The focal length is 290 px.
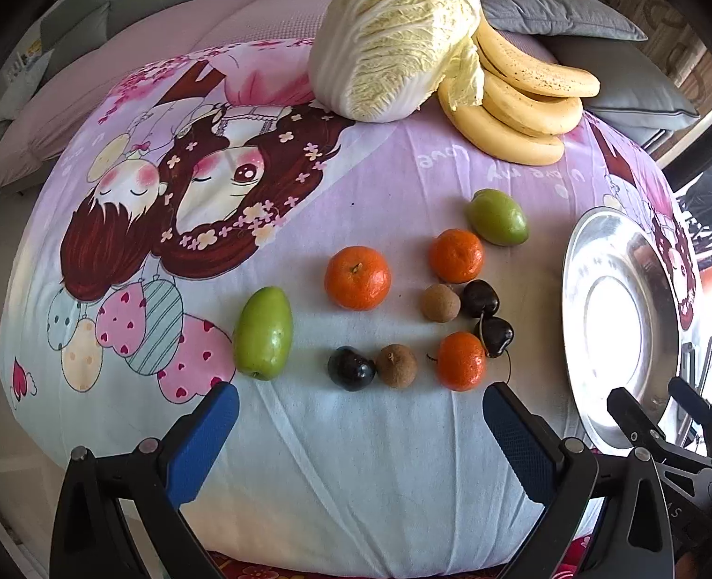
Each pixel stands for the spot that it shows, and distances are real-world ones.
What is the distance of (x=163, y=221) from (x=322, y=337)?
6.77 inches

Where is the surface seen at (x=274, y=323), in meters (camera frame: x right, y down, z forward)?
(-0.047, 0.019, 0.159)

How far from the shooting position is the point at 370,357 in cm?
18.1

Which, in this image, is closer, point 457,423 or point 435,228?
point 457,423

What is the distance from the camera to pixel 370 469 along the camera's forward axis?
158 mm

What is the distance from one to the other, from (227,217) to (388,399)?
0.178m

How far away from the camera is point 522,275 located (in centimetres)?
20.3

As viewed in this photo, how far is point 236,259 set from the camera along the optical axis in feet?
0.639

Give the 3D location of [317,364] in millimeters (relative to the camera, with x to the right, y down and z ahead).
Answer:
(-25, 48, 178)

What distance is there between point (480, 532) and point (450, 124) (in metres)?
0.358

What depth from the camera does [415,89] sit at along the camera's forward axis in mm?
179

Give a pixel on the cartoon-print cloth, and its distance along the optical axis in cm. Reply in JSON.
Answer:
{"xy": [361, 485], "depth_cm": 15.5}

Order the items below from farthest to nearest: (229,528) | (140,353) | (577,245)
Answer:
1. (577,245)
2. (140,353)
3. (229,528)

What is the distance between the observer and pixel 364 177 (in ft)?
0.711

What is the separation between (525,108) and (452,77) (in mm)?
85

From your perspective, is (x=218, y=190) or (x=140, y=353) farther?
(x=218, y=190)

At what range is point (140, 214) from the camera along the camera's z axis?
0.665 feet

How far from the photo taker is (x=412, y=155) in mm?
223
